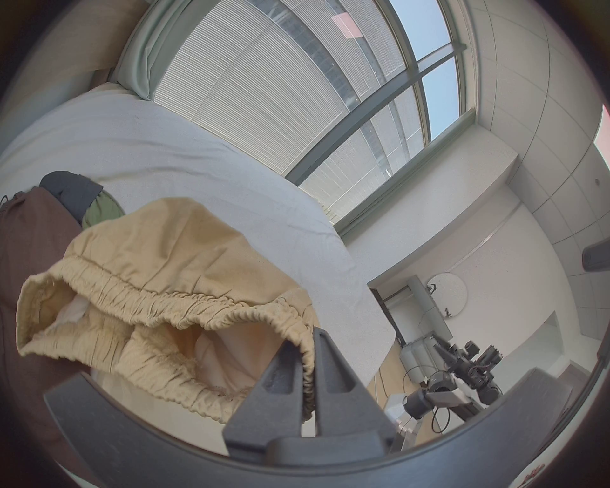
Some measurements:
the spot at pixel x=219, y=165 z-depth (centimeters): 66.5
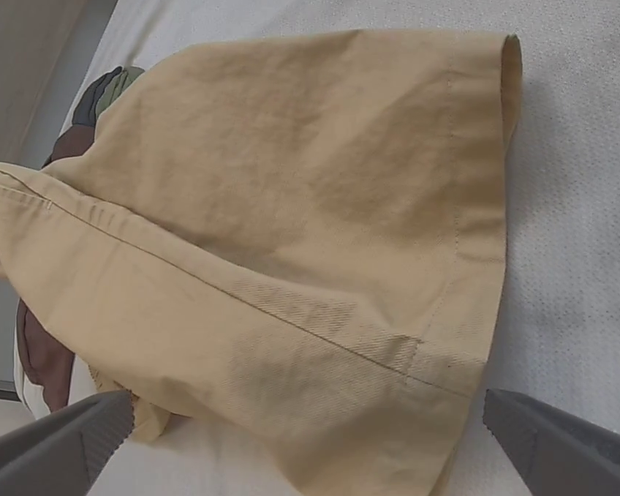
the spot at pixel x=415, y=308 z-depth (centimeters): 13.4
